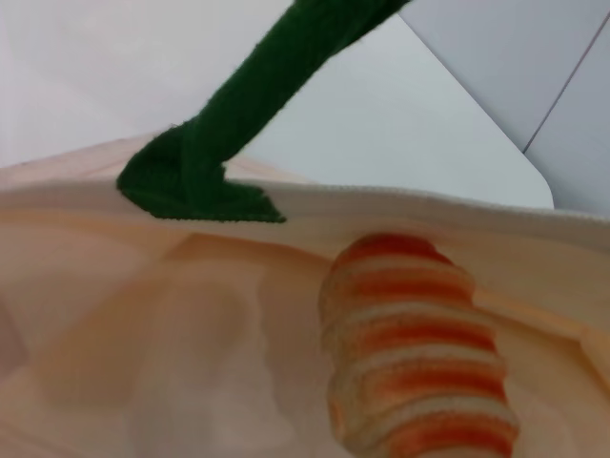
distance camera to the spot at pixel (331, 70): 0.546 m.
the spot at pixel (84, 26) depth (from camera): 0.504 m.
camera range to the spot at pixel (44, 127): 0.405 m.
